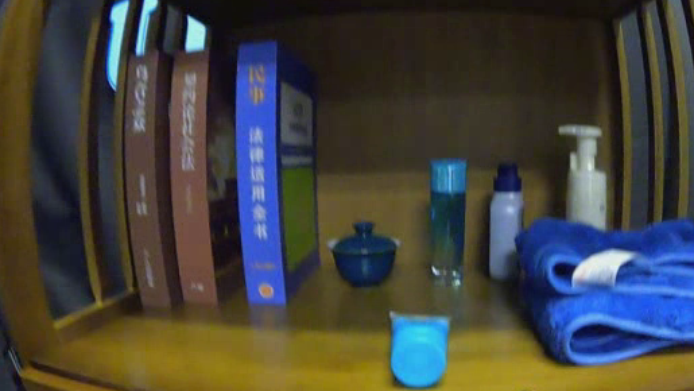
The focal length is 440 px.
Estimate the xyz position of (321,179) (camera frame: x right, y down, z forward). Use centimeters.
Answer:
(-3.2, -2.2, 54.8)

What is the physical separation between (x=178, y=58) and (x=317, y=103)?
0.669 feet

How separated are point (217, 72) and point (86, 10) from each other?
3.012ft

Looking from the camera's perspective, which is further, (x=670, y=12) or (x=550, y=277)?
(x=670, y=12)

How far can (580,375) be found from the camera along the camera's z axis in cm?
21.0

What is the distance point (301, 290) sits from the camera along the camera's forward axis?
0.438 meters

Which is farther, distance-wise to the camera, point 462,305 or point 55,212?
point 55,212

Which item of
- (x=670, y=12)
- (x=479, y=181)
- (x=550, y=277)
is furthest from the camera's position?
(x=479, y=181)

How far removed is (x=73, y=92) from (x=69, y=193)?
291mm

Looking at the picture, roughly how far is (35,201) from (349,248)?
1008 mm

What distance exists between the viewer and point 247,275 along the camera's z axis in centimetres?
40.0

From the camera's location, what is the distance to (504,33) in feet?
1.654

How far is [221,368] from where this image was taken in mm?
254

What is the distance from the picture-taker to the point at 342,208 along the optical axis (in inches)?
21.43

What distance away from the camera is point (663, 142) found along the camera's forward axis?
37.9 centimetres

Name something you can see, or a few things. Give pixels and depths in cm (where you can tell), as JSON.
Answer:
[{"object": "white pump bottle", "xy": [585, 179], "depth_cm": 40.9}, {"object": "folded blue towel", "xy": [642, 281], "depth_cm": 22.7}, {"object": "tall clear-blue bottle", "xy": [446, 217]}, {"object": "small dark blue lidded cup", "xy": [365, 255], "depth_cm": 42.4}, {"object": "light blue tube", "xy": [421, 348], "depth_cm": 22.5}, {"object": "bench", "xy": [244, 352], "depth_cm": 28.1}]

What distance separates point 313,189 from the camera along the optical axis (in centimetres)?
53.2

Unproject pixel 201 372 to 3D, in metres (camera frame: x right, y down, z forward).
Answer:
(-0.096, 0.124, 0.247)
